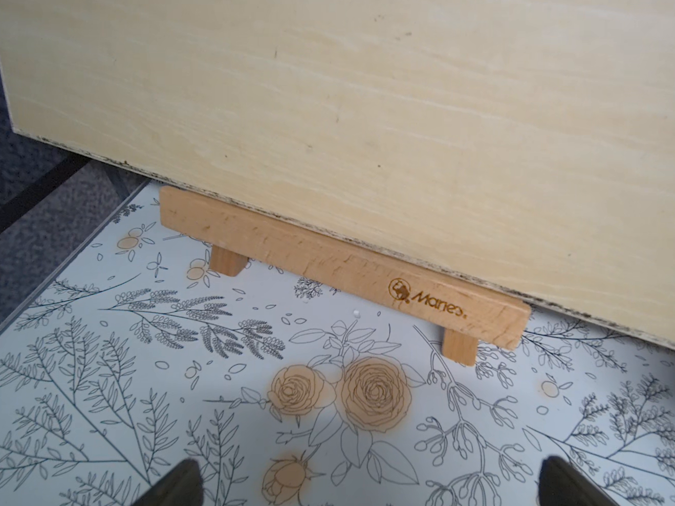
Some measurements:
relative position of the wooden easel strip located at (x=476, y=311) wrt fingertips in gripper coords
Answer:
Right by 4.8 cm, then up by 0.6 cm, then forward by 6.8 cm
